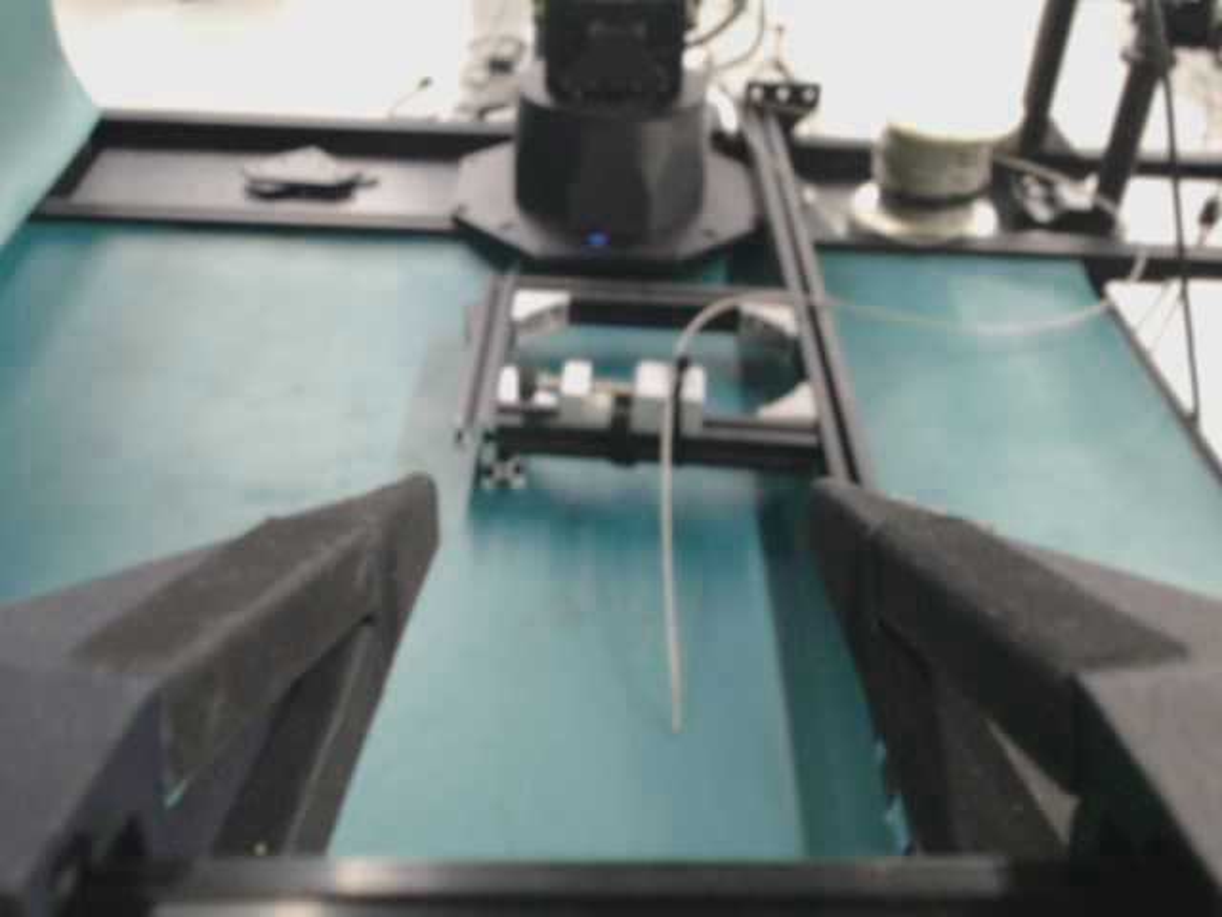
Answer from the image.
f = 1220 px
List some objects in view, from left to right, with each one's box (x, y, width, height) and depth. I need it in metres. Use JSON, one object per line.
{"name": "black aluminum frame", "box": [458, 273, 367, 205], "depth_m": 0.562}
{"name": "white clamp block", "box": [496, 365, 25, 44], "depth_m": 0.576}
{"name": "white clamp block", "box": [512, 288, 59, 54], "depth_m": 0.662}
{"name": "white clamp block", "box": [559, 361, 56, 65], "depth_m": 0.560}
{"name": "white clamp block", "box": [630, 361, 78, 75], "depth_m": 0.557}
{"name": "white cable", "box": [661, 294, 87, 440], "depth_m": 0.678}
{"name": "white clamp block", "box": [739, 302, 59, 44], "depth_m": 0.669}
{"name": "white clamp block", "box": [758, 382, 59, 48], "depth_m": 0.585}
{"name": "white cable", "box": [825, 300, 288, 40], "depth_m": 0.720}
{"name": "beige tape roll", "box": [874, 124, 125, 80], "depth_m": 0.816}

